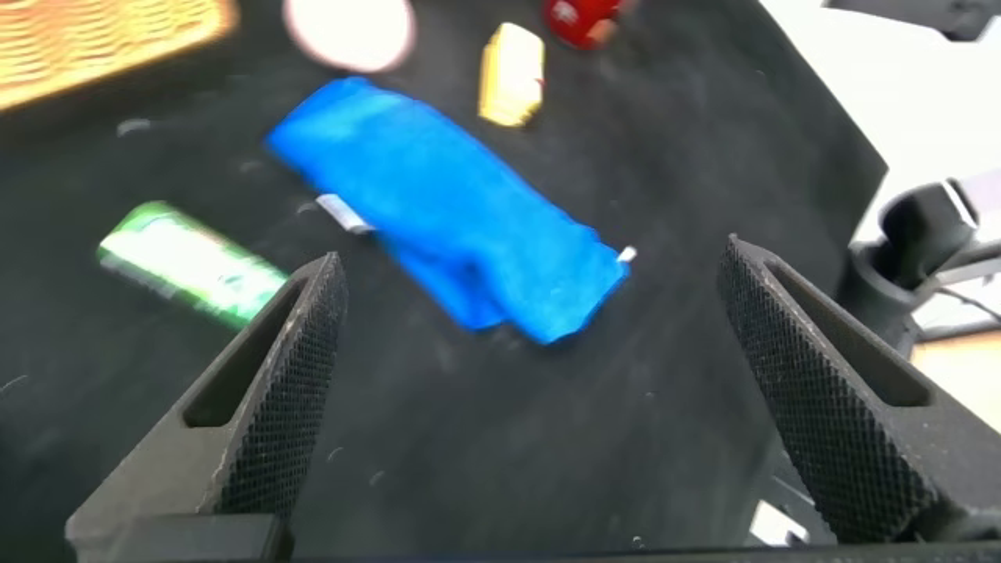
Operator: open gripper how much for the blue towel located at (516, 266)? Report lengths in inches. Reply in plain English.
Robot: Edge to edge, the blue towel located at (516, 266) spans 3.3 in.
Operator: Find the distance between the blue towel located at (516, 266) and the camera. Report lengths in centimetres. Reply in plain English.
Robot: From the viewpoint of this photo, the blue towel located at (516, 266) is 27.1 cm away.
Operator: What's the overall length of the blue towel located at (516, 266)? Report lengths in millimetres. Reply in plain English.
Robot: Lengthwise, the blue towel located at (516, 266) comes in at around 200 mm.
